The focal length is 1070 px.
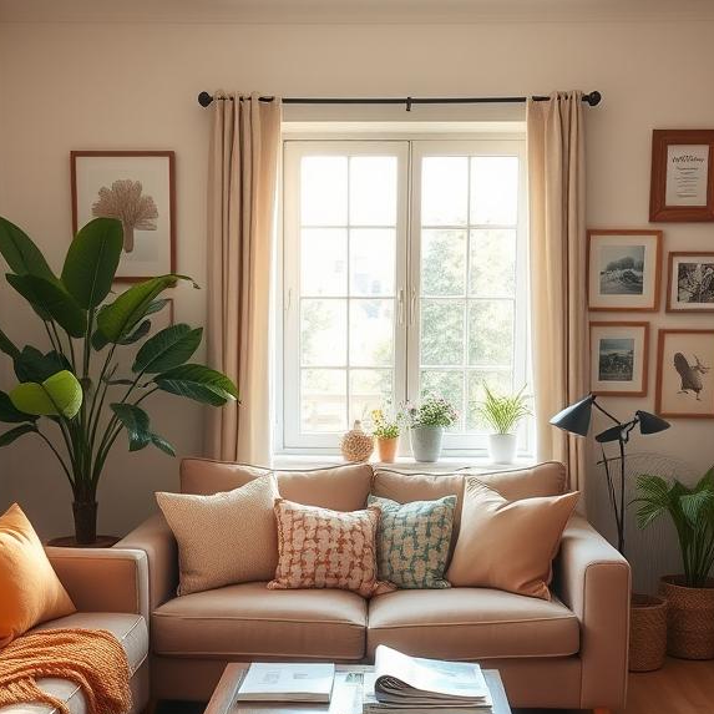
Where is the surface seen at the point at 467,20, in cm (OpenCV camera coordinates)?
(48, -145, 478)

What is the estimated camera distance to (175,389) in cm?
433

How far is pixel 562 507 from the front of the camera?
3.87 m

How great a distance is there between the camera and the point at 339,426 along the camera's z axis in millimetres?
4951

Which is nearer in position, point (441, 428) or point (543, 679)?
point (543, 679)

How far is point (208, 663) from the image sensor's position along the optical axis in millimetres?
3603

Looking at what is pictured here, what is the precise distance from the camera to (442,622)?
3540mm

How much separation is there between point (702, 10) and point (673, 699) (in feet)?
9.49

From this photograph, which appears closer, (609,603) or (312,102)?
(609,603)

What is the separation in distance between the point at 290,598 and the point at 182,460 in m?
0.99

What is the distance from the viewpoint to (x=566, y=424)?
4091 millimetres

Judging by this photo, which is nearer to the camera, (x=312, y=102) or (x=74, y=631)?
(x=74, y=631)

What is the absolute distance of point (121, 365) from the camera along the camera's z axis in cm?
478

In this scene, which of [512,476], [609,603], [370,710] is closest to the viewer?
[370,710]

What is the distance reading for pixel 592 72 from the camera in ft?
15.7

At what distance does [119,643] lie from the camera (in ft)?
10.4

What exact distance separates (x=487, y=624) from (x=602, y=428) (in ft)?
4.91

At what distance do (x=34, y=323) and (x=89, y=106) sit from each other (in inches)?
38.9

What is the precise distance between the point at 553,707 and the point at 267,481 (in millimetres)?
1379

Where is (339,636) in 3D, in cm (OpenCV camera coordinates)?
(-6, 95, 354)

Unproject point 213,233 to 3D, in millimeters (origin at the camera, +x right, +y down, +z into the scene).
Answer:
(-627, -534, 4702)

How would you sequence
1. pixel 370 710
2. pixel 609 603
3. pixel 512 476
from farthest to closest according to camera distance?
1. pixel 512 476
2. pixel 609 603
3. pixel 370 710

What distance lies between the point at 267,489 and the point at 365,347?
1069mm
